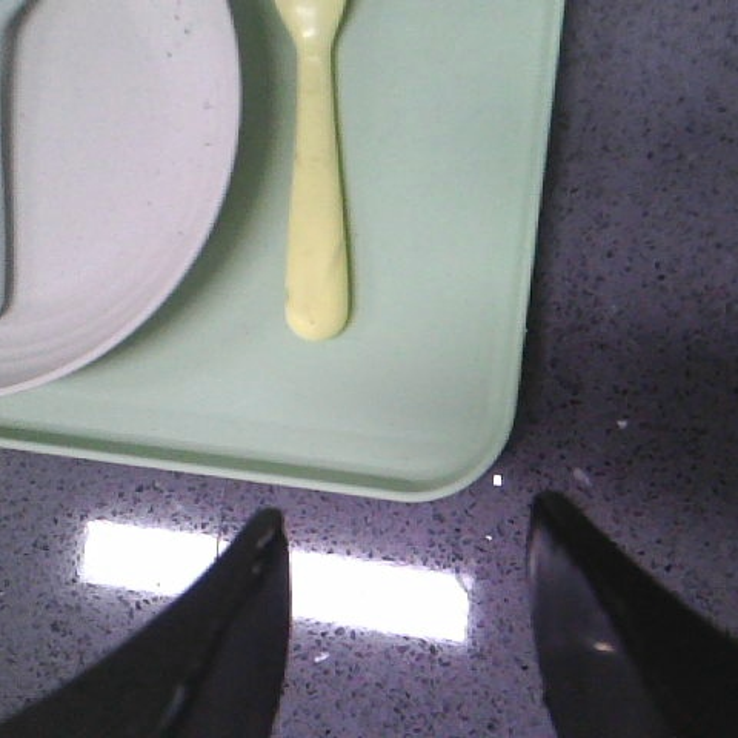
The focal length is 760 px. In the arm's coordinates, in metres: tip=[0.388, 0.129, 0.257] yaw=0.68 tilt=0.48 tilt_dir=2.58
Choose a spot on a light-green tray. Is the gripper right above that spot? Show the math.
Light-green tray: at (397, 408)
Going straight down, the gripper lands at: (489, 482)
Gap right in the picture: about -0.030 m
Gap up in the picture: about 0.026 m
Picture right, in the arm's axes = (cos(yaw), sin(yaw)) = (cos(0.68), sin(0.68)) = (0.778, 0.629)
Picture up, in the arm's axes = (-sin(yaw), cos(yaw)) = (-0.629, 0.778)
Move = gap right * picture right + gap up * picture up = -0.030 * (0.778, 0.629) + 0.026 * (-0.629, 0.778) = (-0.040, 0.001) m
Target = tip + move = (0.388, 0.129) + (-0.040, 0.001) = (0.348, 0.130) m
Length of the move = sqrt((-0.040)^2 + 0.001^2) = 0.040 m
Lined up (within 0.02 m)? 0.040 >= 0.02, so no
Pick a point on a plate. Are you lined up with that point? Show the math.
Plate: at (123, 88)
Going straight down, the gripper lands at: (489, 482)
Gap right in the picture: about -0.124 m
Gap up in the picture: about 0.143 m
Picture right, in the arm's axes = (cos(yaw), sin(yaw)) = (cos(0.68), sin(0.68)) = (0.778, 0.629)
Picture up, in the arm's axes = (-sin(yaw), cos(yaw)) = (-0.629, 0.778)
Move = gap right * picture right + gap up * picture up = -0.124 * (0.778, 0.629) + 0.143 * (-0.629, 0.778) = (-0.186, 0.033) m
Target = tip + move = (0.388, 0.129) + (-0.186, 0.033) = (0.202, 0.162) m
Length of the move = sqrt((-0.186)^2 + 0.033^2) = 0.189 m
Lined up (within 0.02 m)? 0.189 >= 0.02, so no
